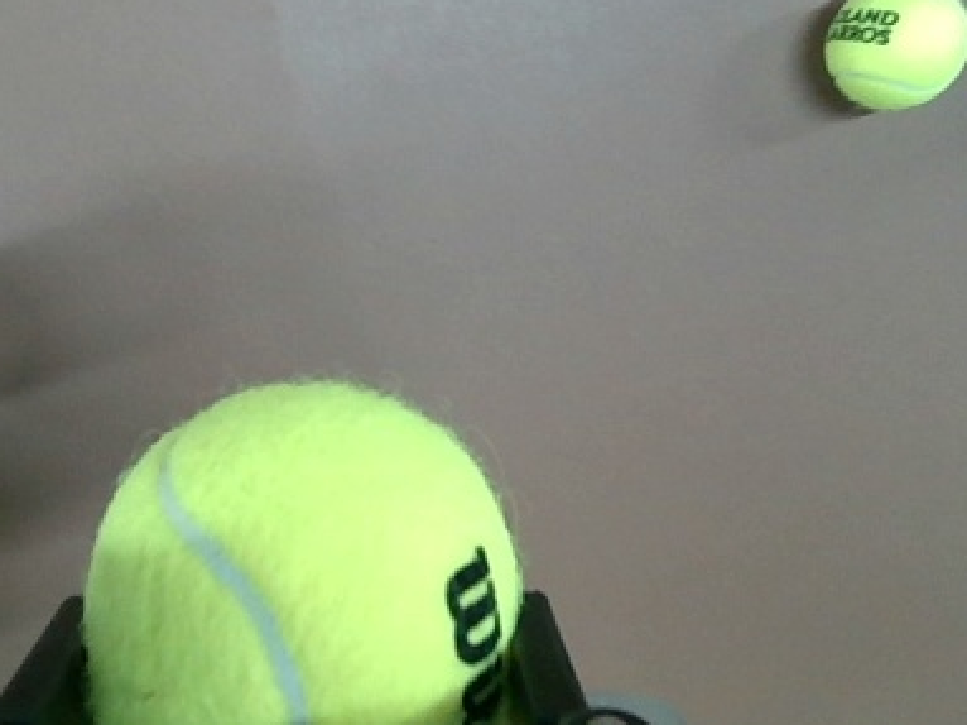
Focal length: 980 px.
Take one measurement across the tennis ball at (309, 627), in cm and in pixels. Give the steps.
Real span: about 5.7 cm
Opposite edges: (88, 594), (507, 658)
Span in pixels = sqrt((507 - 88)^2 + (658 - 594)^2) = 424 px
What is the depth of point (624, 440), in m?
0.579
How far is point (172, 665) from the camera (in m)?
0.118
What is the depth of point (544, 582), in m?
0.592
